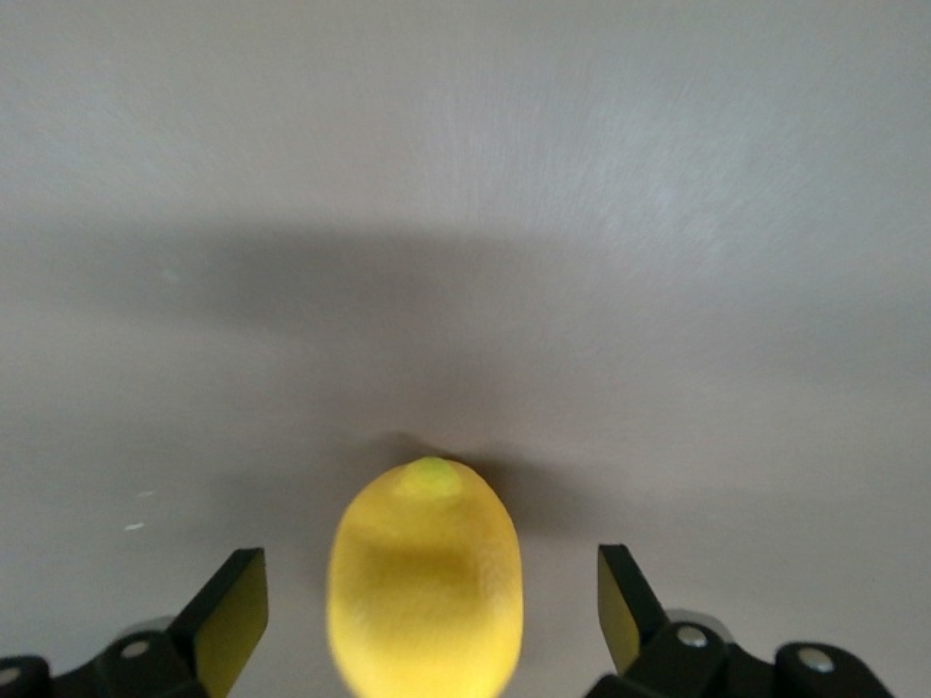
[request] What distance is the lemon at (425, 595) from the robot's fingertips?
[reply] 0.011 meters
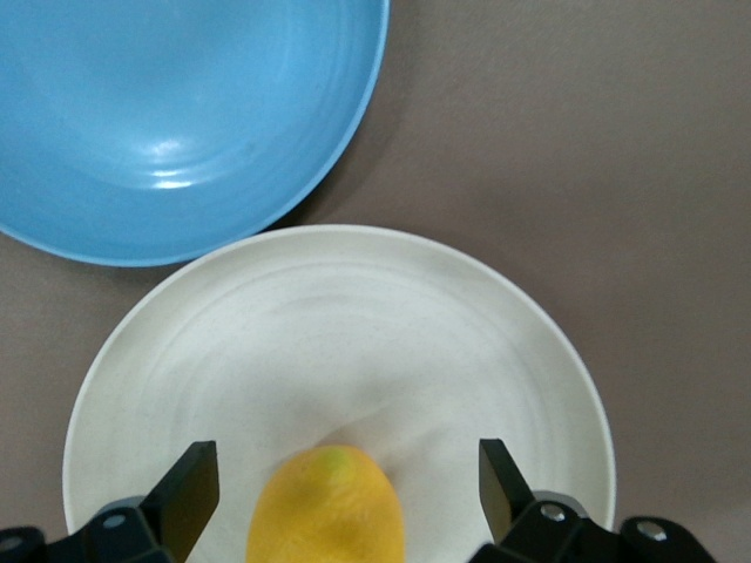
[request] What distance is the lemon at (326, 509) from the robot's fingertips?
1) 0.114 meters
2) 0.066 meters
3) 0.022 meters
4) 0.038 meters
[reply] 3
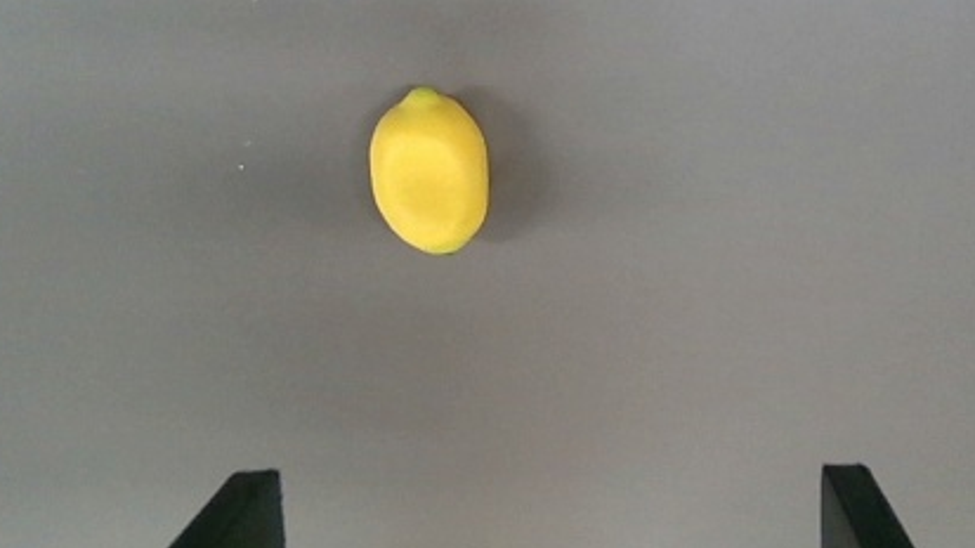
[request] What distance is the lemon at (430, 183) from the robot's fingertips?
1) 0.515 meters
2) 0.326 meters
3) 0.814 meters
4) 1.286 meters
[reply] 2
